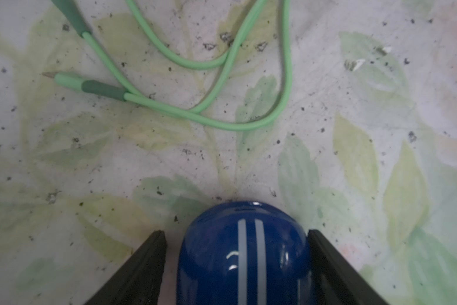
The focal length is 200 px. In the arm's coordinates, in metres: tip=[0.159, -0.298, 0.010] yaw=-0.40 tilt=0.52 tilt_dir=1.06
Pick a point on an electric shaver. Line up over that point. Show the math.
Electric shaver: pixel (243, 259)
Going straight down, the gripper lands at: (239, 243)
Gap right in the image ~ 0.001 m
Gap up in the image ~ 0.004 m
Image right, in the arm's axes = (cos(yaw), sin(yaw)) = (cos(-0.40), sin(-0.40)) = (0.921, -0.389)
Image up, in the arm's axes = (-sin(yaw), cos(yaw)) = (0.389, 0.921)
Move = gap right * image right + gap up * image up = 0.001 * (0.921, -0.389) + 0.004 * (0.389, 0.921) = (0.002, 0.003) m
Target = tip + move = (0.159, -0.298) + (0.002, 0.003) = (0.161, -0.295) m
Length of the move = sqrt(0.002**2 + 0.003**2) = 0.004 m
Lined up before moving (within 0.02 m)? 0.004 < 0.02, so yes
